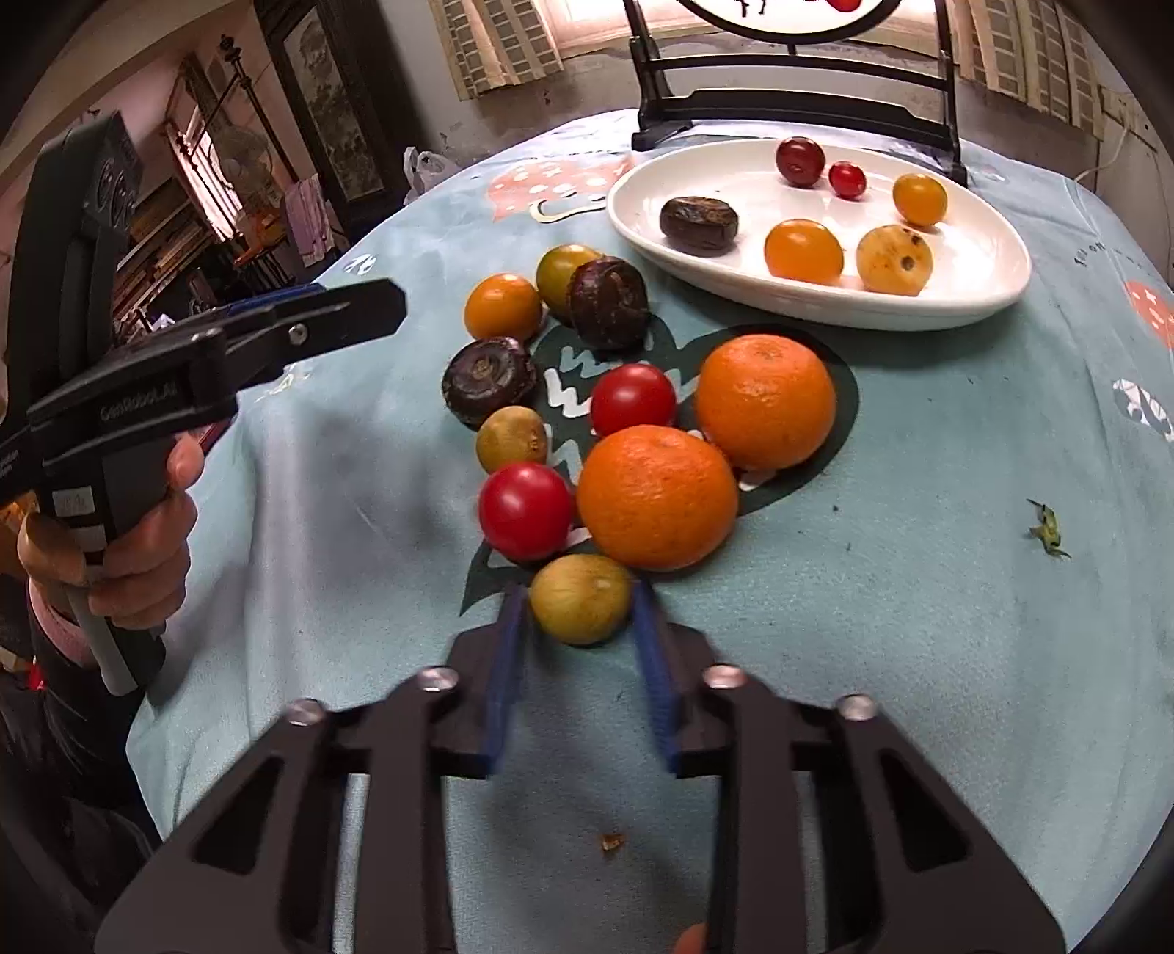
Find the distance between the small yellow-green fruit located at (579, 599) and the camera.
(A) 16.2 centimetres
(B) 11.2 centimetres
(B)

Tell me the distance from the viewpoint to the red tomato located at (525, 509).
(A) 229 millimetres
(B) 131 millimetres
(B)

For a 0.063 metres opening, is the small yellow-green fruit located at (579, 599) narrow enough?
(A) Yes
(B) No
(A)

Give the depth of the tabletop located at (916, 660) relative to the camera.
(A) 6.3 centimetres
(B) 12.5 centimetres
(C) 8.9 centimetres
(C)

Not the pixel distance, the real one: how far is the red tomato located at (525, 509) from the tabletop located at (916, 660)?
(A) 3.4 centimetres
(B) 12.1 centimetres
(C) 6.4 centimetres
(B)

